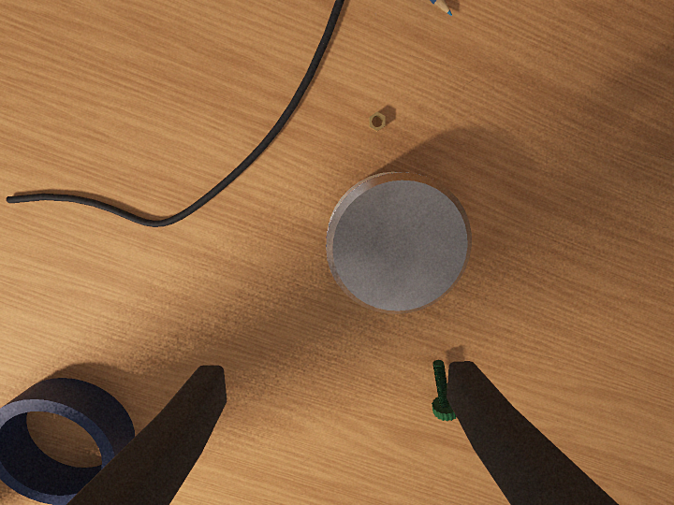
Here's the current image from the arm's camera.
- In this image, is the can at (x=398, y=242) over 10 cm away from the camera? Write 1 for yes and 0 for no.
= 1
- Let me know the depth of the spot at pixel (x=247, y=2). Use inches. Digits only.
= 7.4
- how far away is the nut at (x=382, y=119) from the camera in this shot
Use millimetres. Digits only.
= 198
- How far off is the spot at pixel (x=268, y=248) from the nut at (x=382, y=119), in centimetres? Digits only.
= 11.1
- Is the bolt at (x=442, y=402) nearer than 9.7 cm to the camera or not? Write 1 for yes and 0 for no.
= 0
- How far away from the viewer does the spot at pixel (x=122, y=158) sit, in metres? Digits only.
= 0.209
